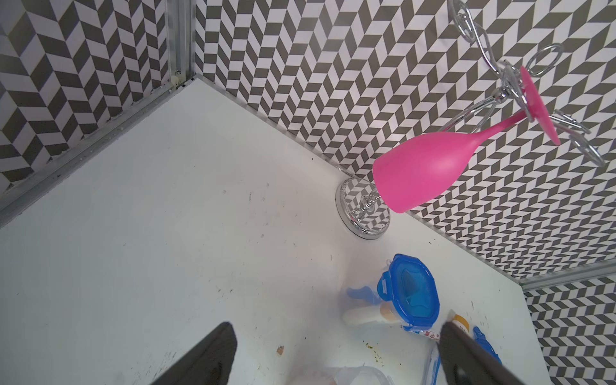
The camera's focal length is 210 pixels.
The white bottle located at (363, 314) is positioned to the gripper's right.
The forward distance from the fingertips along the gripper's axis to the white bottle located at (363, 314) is 15.4 cm.
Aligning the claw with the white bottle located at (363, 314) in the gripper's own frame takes 5.2 cm right and 18.7 cm down.
